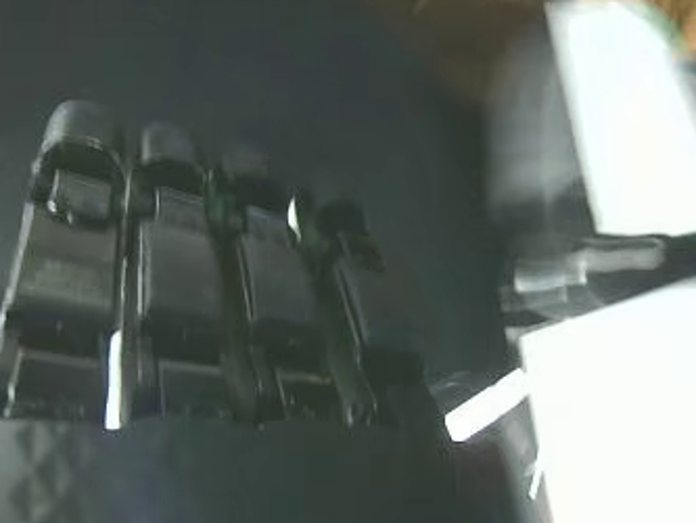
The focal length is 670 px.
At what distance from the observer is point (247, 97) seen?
66.9 centimetres

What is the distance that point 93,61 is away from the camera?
57.4cm

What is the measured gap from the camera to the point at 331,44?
2.350ft

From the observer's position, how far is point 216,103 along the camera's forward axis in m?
0.647

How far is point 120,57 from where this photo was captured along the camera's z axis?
587 millimetres

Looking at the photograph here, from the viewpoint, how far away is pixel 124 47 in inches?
23.21

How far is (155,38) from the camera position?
1.985ft

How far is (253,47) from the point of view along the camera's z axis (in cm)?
66.6
